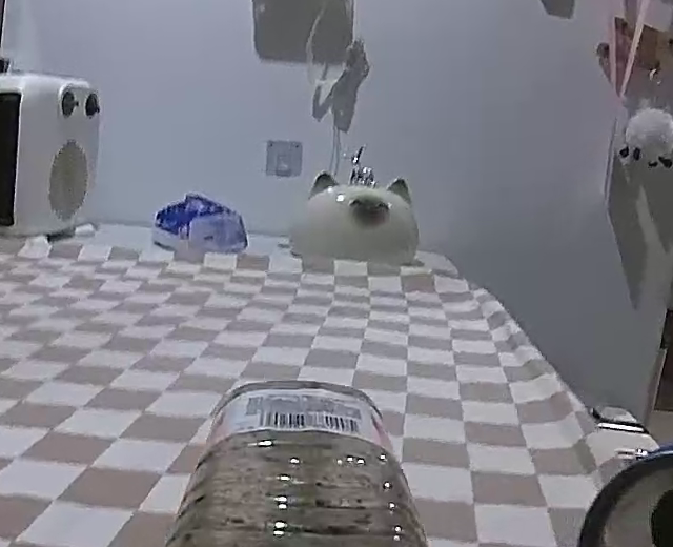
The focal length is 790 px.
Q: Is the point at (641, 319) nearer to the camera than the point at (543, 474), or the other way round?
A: point at (543, 474)
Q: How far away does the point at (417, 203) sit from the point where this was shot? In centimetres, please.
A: 125
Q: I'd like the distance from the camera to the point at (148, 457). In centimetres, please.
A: 39
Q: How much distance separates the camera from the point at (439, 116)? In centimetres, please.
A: 122
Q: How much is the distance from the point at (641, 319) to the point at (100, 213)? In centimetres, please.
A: 92
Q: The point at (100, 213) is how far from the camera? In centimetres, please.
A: 126
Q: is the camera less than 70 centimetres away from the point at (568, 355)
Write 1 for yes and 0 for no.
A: 0
